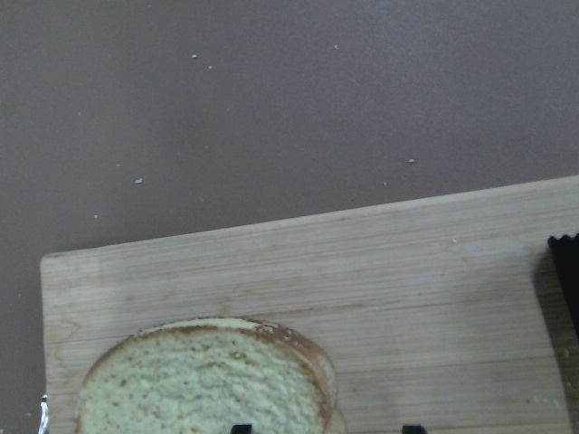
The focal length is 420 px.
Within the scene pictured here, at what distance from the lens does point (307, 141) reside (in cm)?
19.7

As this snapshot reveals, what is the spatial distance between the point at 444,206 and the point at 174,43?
158mm

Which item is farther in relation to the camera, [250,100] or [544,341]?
[250,100]

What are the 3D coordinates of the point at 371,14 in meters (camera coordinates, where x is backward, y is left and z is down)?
(-0.200, -0.039, -0.097)

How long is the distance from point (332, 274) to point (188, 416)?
0.076 m

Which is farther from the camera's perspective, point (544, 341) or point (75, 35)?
point (75, 35)

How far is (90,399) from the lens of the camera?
0.547 feet

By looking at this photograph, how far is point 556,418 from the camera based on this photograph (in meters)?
0.148

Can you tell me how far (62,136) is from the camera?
0.223m

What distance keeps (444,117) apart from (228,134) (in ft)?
0.332

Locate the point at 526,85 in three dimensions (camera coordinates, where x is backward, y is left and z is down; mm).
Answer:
(-182, -104, -57)

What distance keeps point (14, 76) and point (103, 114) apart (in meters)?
0.064

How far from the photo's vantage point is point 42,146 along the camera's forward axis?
0.225 m

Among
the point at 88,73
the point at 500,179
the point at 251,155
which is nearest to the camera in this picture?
the point at 500,179

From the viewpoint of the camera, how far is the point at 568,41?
18.1 cm

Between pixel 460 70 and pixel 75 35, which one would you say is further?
pixel 75 35

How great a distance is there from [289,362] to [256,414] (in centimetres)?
2.2

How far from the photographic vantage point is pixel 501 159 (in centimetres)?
18.0

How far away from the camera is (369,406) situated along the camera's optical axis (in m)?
0.160

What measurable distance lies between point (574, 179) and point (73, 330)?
0.711 ft

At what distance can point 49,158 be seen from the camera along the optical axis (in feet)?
0.733

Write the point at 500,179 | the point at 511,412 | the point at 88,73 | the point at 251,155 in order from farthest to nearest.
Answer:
1. the point at 88,73
2. the point at 251,155
3. the point at 500,179
4. the point at 511,412

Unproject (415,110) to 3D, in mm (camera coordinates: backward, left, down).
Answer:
(-190, -57, -48)
